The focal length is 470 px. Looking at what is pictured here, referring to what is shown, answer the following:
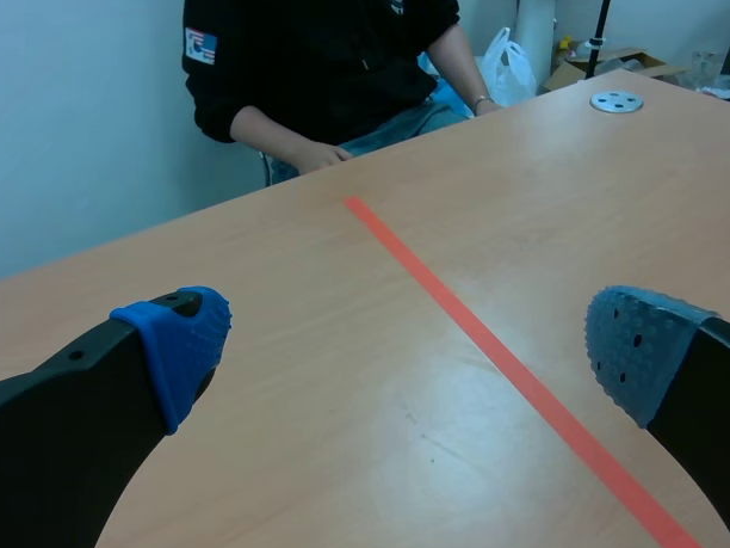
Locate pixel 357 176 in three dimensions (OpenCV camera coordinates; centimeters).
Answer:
(-1.1, -13.5, 65.3)

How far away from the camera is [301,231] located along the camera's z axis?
573 millimetres

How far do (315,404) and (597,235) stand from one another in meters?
0.351

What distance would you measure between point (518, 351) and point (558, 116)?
0.481 m

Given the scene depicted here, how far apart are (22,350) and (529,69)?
1.880m

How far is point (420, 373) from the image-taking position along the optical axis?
400 millimetres

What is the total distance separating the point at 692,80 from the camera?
7.802 feet

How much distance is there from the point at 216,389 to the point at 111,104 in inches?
28.23

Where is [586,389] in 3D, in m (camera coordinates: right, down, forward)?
(0.177, 0.093, 0.370)

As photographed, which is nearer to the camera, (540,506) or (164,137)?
(540,506)

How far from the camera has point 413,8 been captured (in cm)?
96.7

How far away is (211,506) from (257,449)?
5.0cm

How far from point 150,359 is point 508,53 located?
2.024 m

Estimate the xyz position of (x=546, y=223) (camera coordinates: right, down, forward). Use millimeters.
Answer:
(207, -57, 531)

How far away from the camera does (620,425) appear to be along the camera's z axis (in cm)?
34.4

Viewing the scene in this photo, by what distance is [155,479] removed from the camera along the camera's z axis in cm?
35.3

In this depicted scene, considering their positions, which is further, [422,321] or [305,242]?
[305,242]

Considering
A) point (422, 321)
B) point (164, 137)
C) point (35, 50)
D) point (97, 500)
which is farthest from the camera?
point (164, 137)

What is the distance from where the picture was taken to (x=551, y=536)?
295 millimetres

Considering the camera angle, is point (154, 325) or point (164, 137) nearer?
point (154, 325)

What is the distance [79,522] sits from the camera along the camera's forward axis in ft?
0.232

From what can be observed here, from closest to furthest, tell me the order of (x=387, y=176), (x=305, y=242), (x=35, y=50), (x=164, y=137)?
(x=305, y=242)
(x=387, y=176)
(x=35, y=50)
(x=164, y=137)

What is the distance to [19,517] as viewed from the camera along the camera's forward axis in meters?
0.061
